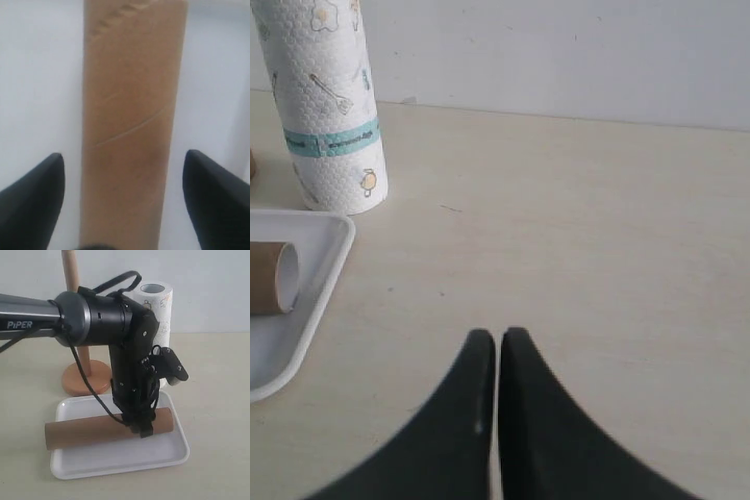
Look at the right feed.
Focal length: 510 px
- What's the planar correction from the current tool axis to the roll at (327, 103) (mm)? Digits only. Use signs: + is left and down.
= (+134, -22)
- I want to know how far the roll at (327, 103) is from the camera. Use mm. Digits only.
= 408
